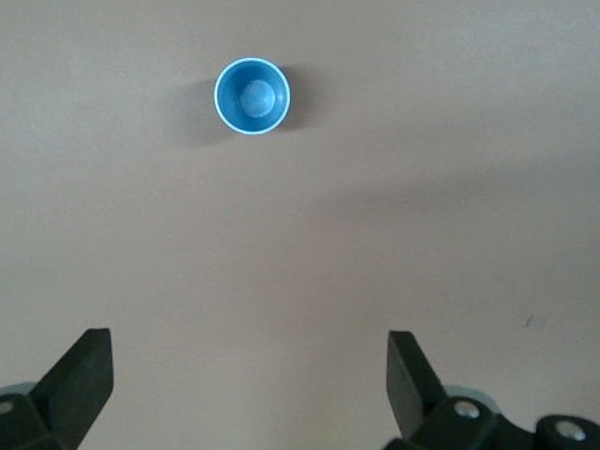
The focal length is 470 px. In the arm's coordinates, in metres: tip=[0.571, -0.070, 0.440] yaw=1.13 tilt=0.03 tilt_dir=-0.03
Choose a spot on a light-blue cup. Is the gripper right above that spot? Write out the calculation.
Light-blue cup: pixel (252, 95)
Where the gripper would land: (267, 192)
Gap right in the picture ≈ -0.015 m
Gap up in the picture ≈ 0.121 m
Picture right, in the arm's axes = (cos(yaw), sin(yaw)) = (cos(1.13), sin(1.13)) = (0.427, 0.904)
Picture up, in the arm's axes = (-sin(yaw), cos(yaw)) = (-0.904, 0.427)
Move = gap right × picture right + gap up × picture up = -0.015 × (0.427, 0.904) + 0.121 × (-0.904, 0.427) = (-0.116, 0.038) m
Goal = tip + move = (0.571, -0.070) + (-0.116, 0.038) = (0.455, -0.032) m
Length of the move = √((-0.116)² + 0.038²) = 0.122 m
Lined up (within 0.02 m)? 0.122 ≥ 0.02, so no
